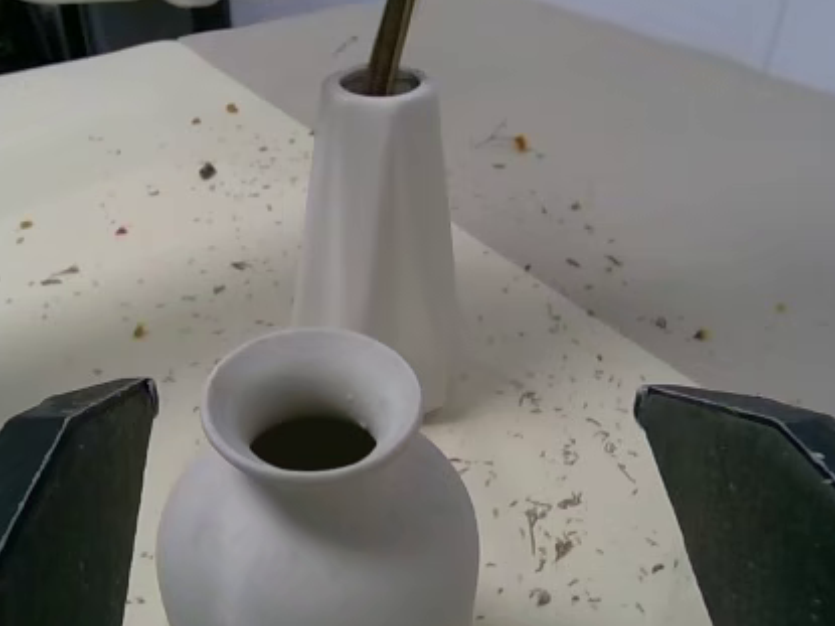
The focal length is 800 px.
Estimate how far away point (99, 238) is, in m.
0.485
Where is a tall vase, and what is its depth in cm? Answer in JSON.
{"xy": [383, 226], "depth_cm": 29.8}
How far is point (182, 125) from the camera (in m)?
0.620
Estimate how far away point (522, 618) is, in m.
0.276
